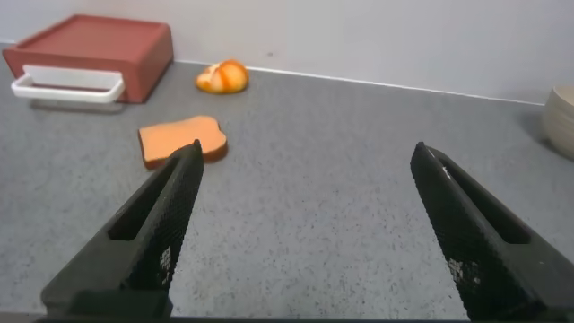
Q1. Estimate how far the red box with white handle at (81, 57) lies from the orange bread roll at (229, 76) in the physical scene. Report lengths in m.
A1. Around 0.239 m, point to point.

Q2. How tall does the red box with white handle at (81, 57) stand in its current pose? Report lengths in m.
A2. I'd say 0.080 m.

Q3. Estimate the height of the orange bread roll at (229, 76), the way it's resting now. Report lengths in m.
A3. Its top is 0.049 m up.

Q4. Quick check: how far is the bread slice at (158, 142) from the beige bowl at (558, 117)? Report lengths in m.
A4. Roughly 0.687 m.

